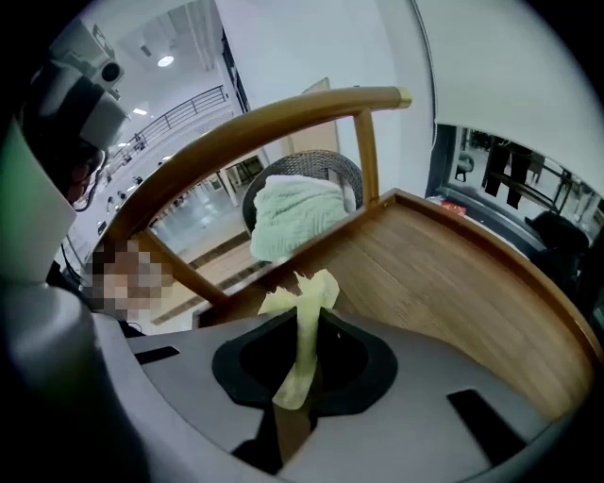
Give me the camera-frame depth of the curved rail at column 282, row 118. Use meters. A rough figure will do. 0.08 m
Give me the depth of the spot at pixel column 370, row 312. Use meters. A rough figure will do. 0.10 m
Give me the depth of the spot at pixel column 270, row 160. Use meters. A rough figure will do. 1.26 m
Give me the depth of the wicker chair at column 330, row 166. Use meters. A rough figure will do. 0.62 m
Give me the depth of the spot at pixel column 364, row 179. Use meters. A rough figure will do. 0.16 m
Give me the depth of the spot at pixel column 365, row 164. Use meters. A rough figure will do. 0.14 m
